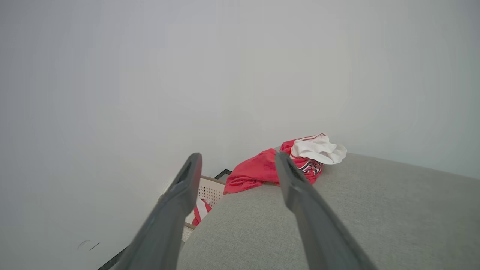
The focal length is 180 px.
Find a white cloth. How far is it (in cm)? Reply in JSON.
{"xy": [312, 147], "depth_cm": 41.3}
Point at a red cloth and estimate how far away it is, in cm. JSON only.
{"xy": [254, 173], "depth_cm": 41.9}
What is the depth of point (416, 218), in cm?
28.8
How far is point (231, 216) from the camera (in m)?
0.340
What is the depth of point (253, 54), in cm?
73.4
